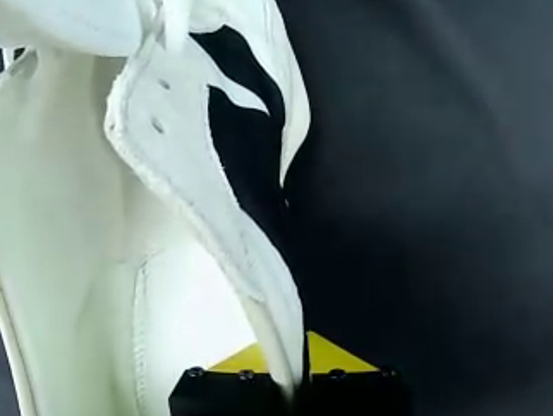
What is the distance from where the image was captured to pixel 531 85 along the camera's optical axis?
0.175 m

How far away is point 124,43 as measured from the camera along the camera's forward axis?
0.080m

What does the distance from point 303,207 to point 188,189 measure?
0.103 meters

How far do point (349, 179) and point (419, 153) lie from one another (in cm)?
4.0

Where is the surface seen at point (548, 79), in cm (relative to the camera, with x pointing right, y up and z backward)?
(17.6, 8.3, -17.5)

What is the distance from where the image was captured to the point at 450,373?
0.157 meters

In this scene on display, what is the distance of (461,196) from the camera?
170mm

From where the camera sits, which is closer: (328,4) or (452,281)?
(452,281)

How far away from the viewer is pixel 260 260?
9.2 cm

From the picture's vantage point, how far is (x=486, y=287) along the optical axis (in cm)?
16.2

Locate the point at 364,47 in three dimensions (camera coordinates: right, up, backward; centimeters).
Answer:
(4.9, 9.1, -18.6)

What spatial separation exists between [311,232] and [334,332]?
5.0 cm

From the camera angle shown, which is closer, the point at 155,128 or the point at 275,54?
the point at 155,128

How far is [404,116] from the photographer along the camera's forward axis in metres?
0.178

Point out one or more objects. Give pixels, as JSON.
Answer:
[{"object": "shoe", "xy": [90, 207]}]

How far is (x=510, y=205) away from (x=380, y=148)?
8.0 cm

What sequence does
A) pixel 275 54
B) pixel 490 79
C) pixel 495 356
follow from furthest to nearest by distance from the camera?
1. pixel 490 79
2. pixel 495 356
3. pixel 275 54

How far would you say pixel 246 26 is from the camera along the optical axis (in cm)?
12.5
